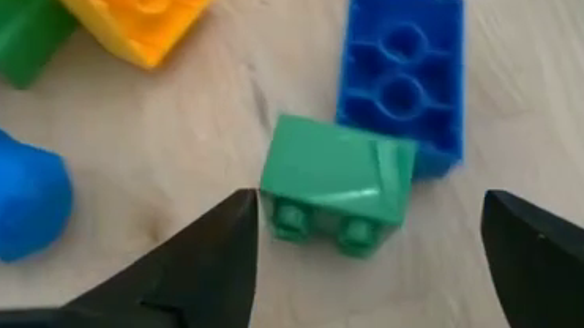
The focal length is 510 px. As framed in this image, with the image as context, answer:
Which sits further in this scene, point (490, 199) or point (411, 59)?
point (411, 59)

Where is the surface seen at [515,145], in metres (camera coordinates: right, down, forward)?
(0.067, -0.005, 0.148)

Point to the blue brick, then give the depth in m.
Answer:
(406,70), 0.134 m

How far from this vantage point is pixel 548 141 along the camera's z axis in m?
0.148

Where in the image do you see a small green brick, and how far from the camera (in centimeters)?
[332, 185], 11.5 centimeters

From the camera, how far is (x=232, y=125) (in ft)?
0.497

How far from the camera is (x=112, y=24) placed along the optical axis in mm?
135

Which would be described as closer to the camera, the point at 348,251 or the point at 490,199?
the point at 490,199

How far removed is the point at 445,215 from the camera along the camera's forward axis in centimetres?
14.2

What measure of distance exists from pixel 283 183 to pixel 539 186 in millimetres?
78

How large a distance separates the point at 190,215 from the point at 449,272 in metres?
0.072

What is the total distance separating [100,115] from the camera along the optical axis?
153mm

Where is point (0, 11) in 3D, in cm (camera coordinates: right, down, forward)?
(-7.7, -4.0, 13.7)

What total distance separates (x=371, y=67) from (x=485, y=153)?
4.3 cm

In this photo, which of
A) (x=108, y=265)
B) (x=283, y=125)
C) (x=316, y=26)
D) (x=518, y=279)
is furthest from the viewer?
(x=316, y=26)

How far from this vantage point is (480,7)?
0.533 feet

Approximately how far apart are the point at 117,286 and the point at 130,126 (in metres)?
0.092

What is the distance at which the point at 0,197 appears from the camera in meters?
0.120

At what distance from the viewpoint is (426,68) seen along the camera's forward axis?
0.443 ft
